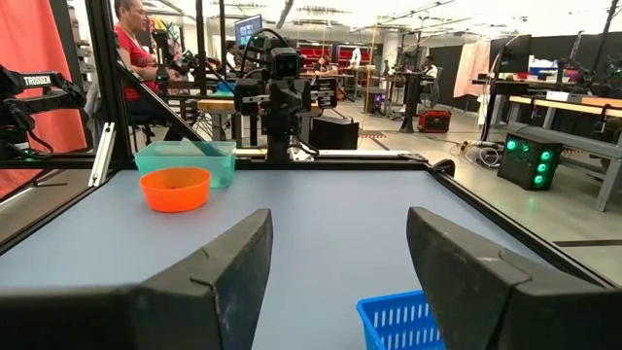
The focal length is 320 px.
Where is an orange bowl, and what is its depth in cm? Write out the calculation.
Position in the image: (182, 199)
Endpoints: (143, 190), (208, 190)
Size in the image = 208 - 143 = 65 px
True size: about 10.2 cm
Distance = focal length * true size / size in the image = 320 * 10.2 / 65 = 50.2 cm
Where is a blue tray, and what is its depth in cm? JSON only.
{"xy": [400, 327], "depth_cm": 27.3}
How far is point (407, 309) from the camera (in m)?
0.273
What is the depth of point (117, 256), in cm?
39.2
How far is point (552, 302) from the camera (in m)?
0.051
